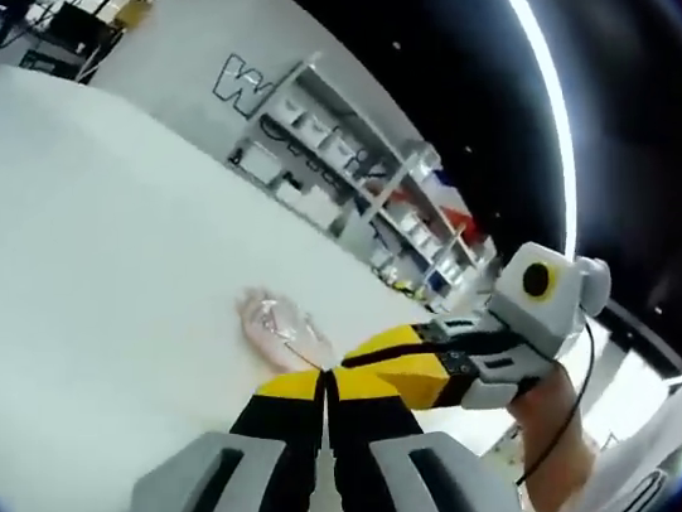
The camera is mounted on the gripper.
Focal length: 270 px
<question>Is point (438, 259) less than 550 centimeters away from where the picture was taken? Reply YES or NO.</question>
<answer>YES</answer>
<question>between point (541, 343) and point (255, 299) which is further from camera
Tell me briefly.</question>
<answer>That's point (255, 299).</answer>
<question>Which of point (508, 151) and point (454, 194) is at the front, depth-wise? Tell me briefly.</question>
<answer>Point (508, 151), I think.</answer>
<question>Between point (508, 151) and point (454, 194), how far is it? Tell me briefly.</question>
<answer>Best guess: 192 centimeters.</answer>
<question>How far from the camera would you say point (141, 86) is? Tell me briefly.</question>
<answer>Depth: 172 centimeters.</answer>
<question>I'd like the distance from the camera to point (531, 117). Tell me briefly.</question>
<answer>Its depth is about 213 centimeters.</answer>
